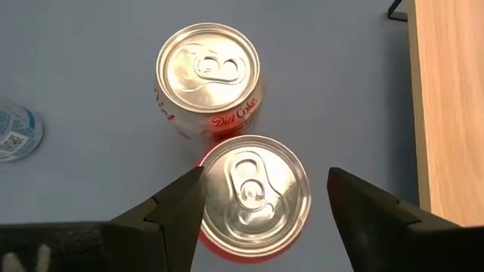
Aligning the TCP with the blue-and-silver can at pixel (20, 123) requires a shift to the left.
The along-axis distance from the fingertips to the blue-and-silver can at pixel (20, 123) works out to 10 cm.
